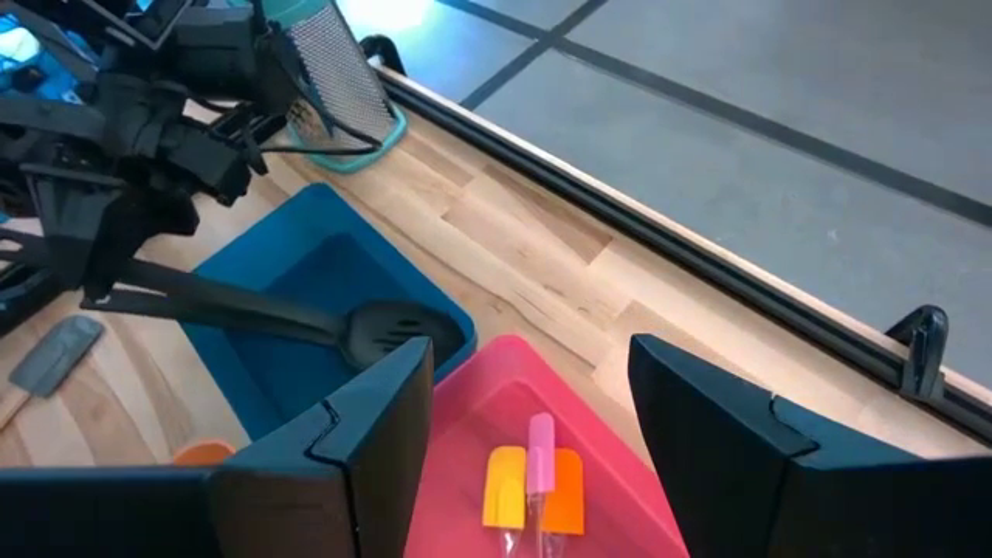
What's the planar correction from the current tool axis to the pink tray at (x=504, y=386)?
0.1 inches left; 7.3 inches down
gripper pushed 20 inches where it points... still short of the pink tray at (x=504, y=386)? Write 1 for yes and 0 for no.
0
